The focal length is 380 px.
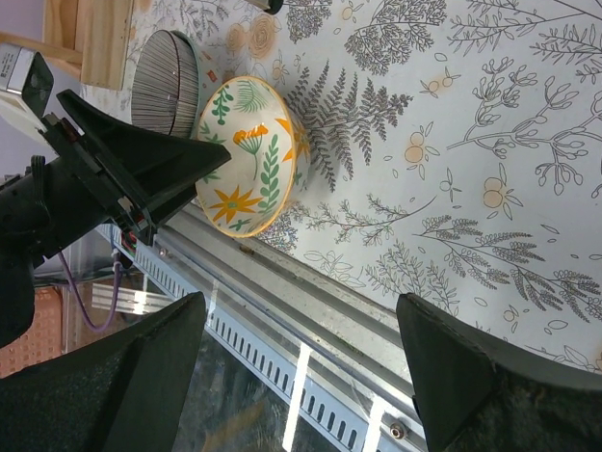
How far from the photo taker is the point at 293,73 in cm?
32.1

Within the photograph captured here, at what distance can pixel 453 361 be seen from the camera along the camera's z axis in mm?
67

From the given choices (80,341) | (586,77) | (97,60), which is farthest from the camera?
(80,341)

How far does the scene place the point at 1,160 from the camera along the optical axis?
0.687 metres

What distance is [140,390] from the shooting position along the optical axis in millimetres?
67

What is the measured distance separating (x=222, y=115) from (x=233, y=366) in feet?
0.842

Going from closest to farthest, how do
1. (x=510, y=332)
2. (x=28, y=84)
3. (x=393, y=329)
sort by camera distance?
(x=393, y=329) < (x=510, y=332) < (x=28, y=84)

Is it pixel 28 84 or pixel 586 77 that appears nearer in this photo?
pixel 586 77

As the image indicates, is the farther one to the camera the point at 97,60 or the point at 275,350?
the point at 97,60

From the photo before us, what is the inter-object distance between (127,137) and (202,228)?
174mm

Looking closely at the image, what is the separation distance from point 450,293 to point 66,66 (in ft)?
2.079

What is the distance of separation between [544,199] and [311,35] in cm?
21.4

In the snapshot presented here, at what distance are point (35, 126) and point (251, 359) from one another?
0.278 m

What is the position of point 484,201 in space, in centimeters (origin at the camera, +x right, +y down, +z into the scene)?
(10.8, -1.4, 22.1)

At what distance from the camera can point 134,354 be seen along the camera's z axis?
2.77 inches

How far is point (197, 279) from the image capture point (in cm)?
43.8

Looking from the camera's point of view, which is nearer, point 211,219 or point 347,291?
point 347,291

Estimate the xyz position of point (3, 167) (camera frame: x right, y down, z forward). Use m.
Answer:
(-0.551, -0.109, 0.692)

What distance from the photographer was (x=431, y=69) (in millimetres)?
239

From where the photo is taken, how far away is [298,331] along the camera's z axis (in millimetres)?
334

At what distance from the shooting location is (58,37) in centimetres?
65.5

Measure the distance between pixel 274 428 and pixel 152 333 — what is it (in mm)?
324

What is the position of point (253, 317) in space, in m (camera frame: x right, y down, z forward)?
(-0.047, 0.090, 0.372)
